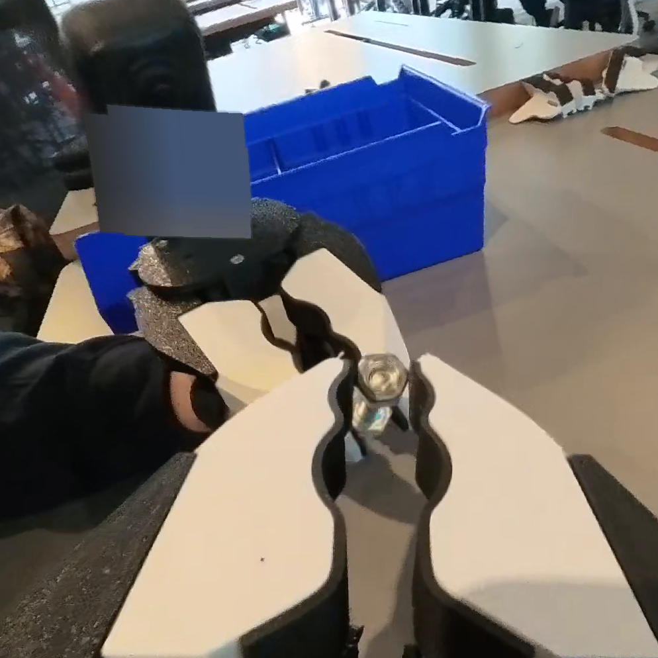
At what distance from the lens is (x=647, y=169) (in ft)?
1.50

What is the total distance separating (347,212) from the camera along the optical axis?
38.4cm

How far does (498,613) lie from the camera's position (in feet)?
0.20

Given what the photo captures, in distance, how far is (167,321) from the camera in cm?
21.2

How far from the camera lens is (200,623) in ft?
0.20

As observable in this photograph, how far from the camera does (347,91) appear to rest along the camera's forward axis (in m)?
0.54

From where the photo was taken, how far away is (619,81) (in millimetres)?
627
